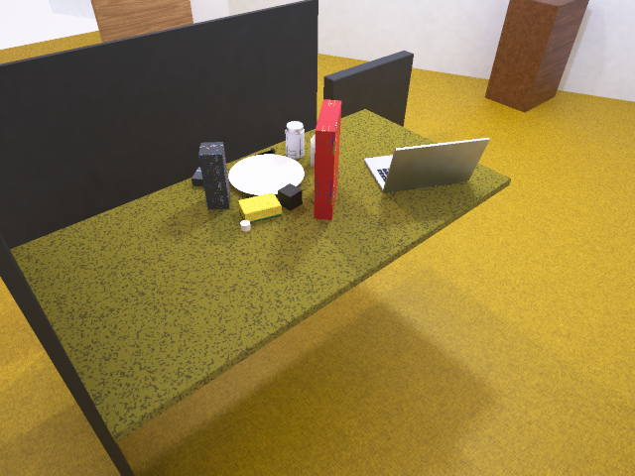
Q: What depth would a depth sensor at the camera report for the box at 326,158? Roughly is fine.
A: 1.3 meters
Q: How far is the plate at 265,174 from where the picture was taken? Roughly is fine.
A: 1.6 meters
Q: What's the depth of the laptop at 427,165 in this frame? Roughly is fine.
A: 1.4 meters
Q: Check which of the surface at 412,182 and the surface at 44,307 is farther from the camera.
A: the surface at 412,182
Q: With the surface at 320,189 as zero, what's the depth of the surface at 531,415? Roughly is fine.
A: 0.4 meters
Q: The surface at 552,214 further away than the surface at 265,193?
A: yep
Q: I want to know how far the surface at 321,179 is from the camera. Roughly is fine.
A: 1.3 meters
